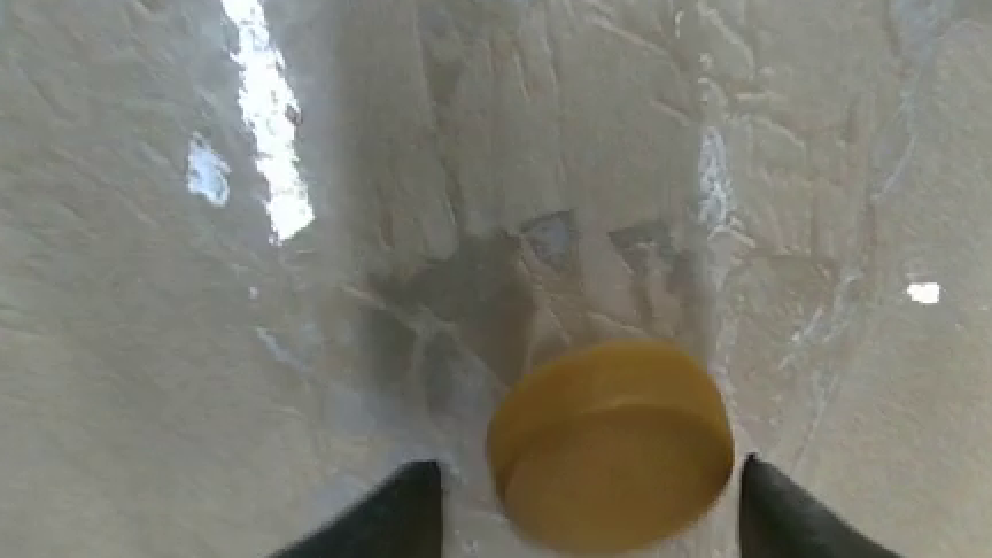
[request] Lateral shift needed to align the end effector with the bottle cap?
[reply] 0.4 centimeters right
